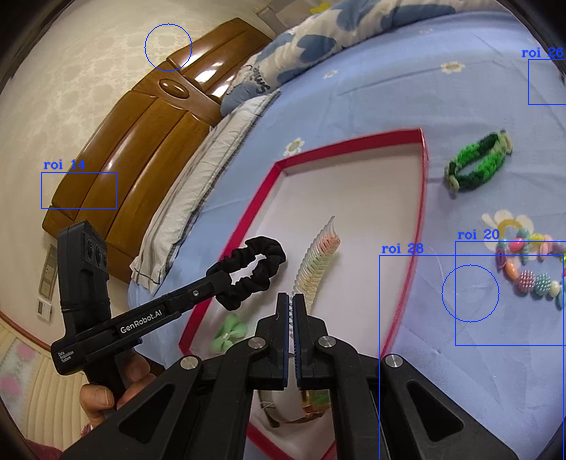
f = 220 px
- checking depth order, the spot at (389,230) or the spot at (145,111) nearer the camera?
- The spot at (389,230)
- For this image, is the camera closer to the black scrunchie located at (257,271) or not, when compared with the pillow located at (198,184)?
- Yes
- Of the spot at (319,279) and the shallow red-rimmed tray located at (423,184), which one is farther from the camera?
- The spot at (319,279)
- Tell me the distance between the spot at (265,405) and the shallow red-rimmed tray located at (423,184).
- 20.2 cm
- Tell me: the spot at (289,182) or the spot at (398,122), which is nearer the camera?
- The spot at (398,122)
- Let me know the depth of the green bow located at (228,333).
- 19.2 cm
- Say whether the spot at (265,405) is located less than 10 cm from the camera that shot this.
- No
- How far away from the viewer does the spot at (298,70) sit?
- 61.0 cm
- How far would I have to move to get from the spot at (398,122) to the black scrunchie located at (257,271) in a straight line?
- 23.7 cm
